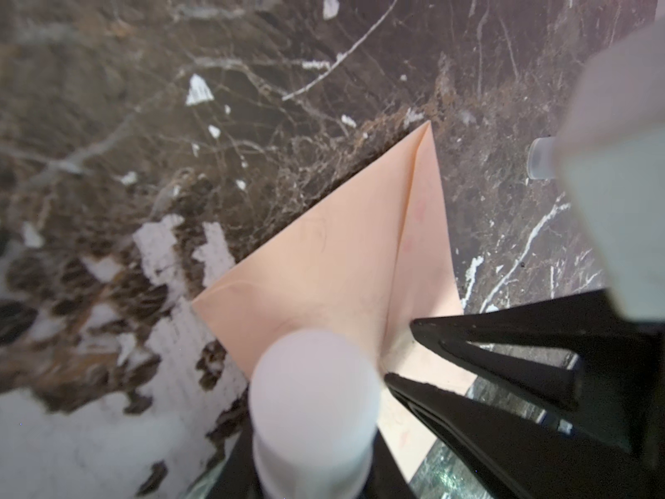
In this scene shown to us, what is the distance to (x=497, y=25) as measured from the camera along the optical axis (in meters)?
0.152

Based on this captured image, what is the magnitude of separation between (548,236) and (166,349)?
29.2cm

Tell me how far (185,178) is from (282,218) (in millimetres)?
30

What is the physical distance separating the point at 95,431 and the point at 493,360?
0.142 metres

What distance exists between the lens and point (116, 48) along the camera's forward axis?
5.7 cm

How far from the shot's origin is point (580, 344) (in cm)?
9.5

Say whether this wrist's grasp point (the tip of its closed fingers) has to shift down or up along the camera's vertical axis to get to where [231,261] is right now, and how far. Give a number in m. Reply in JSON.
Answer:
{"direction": "up", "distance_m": 0.047}

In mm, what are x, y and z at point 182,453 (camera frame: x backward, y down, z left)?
(-79, 57, 45)

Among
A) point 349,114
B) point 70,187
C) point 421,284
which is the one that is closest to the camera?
point 70,187

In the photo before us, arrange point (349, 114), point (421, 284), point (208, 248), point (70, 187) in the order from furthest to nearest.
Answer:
1. point (421, 284)
2. point (349, 114)
3. point (208, 248)
4. point (70, 187)

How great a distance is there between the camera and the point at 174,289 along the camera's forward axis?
7.1 centimetres

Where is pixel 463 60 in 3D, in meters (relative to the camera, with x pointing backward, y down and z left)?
(-0.137, -0.084, -0.061)

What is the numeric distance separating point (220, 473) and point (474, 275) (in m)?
0.165

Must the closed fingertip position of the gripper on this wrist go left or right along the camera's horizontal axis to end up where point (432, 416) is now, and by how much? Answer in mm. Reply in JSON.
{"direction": "right", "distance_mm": 47}

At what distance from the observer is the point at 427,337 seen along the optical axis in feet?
0.445

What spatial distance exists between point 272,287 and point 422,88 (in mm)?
100

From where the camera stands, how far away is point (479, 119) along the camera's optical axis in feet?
0.508

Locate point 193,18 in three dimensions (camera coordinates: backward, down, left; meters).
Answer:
(-0.065, -0.053, 0.034)

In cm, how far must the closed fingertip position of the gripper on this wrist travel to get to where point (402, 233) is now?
7.6

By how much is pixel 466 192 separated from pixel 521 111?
0.073m

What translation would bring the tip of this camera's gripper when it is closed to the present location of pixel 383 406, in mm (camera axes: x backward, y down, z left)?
(-45, 21, -33)

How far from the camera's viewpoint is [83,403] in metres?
0.062

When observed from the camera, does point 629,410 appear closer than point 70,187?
No

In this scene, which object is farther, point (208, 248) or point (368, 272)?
point (368, 272)

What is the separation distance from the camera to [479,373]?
5.12 inches

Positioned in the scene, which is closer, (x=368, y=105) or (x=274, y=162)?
(x=274, y=162)

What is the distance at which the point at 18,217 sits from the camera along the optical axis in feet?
0.167
